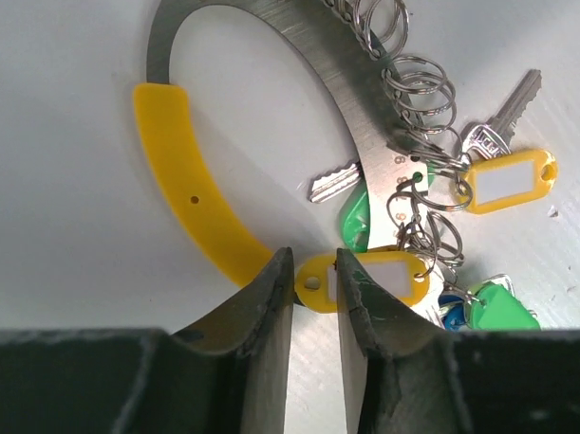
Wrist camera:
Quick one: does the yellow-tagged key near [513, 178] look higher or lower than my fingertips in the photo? Higher
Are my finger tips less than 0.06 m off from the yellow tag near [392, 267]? Yes
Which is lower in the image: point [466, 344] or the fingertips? Point [466, 344]
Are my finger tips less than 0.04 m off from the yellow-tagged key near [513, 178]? No
